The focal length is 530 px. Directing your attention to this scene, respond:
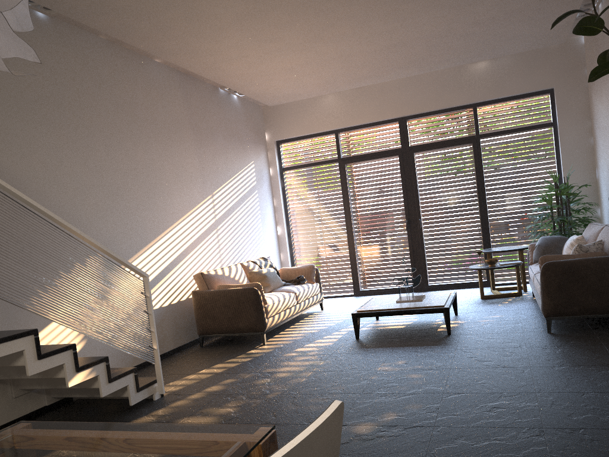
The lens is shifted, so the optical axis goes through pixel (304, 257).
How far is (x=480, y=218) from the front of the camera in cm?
840

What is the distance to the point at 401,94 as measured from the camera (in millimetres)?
8547

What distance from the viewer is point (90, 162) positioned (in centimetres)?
523

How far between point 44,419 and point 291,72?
519cm

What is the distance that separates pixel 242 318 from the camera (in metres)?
6.11

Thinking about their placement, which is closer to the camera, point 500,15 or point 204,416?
point 204,416

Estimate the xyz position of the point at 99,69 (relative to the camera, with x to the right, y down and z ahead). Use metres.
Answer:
(-2.14, -1.96, 5.50)

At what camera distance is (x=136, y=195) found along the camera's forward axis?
586 centimetres

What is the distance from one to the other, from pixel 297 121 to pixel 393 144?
5.63 feet

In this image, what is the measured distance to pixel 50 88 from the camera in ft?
15.9

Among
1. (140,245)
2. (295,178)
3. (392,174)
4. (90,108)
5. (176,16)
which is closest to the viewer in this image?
(176,16)

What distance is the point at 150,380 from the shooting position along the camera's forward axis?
4424 millimetres

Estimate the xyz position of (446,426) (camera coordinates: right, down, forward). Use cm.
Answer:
(85, 101, 315)

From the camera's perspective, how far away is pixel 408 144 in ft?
28.5

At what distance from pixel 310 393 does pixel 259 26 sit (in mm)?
3755

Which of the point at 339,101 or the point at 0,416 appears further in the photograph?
the point at 339,101

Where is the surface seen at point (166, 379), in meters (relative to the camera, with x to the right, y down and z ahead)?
(-1.33, 1.18, 5.08)

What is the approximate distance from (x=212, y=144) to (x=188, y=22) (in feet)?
8.19

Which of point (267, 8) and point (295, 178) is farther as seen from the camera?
point (295, 178)

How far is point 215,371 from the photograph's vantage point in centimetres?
515

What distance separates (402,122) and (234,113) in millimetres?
2751

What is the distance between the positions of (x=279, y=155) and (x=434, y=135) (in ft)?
8.94

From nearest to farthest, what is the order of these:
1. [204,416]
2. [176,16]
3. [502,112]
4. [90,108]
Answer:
[204,416]
[176,16]
[90,108]
[502,112]
